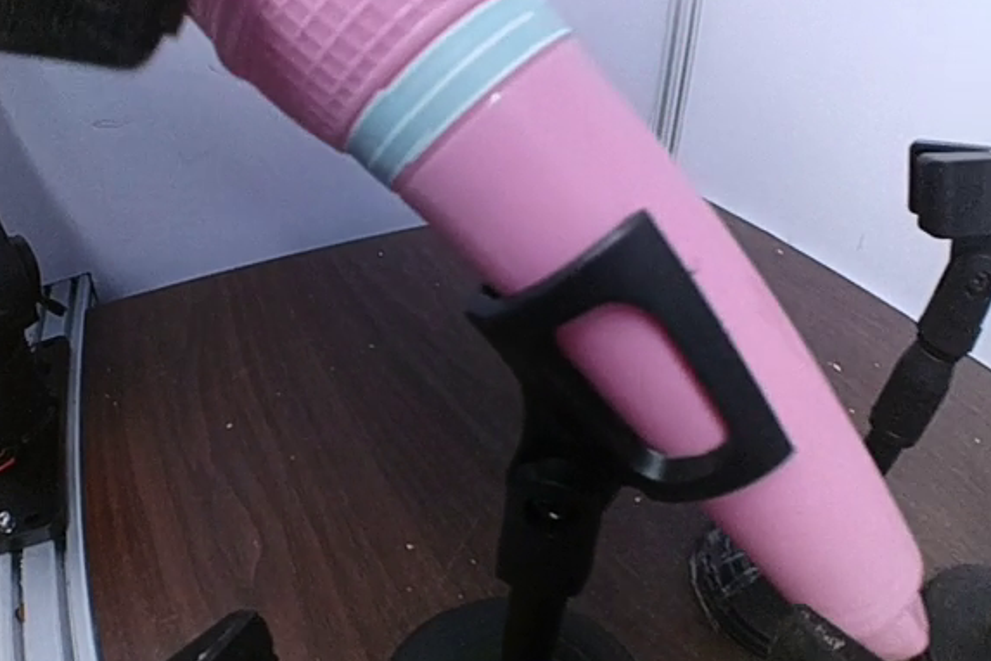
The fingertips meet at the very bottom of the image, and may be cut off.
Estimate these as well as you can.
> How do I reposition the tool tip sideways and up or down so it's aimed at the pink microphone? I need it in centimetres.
left 1.4, up 9.4
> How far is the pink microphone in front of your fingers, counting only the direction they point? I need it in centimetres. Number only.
1.1
